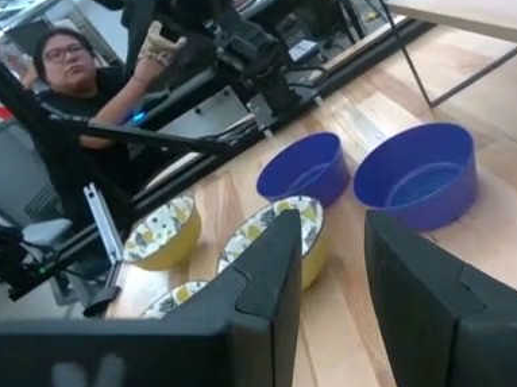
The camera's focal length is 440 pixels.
Would the speckled bowl at (313, 246) remain out ahead of the end effector after it moves 42 cm forward? Yes or no?
no
The top blue bowl at (313, 182): how far in front of the fingers, along the direction the hand points? No need to be exact.
approximately 36 cm
To point directly at the speckled bowl at (313, 246), which way does the arm need to shift in the wrist camera view, upward or downward?
down
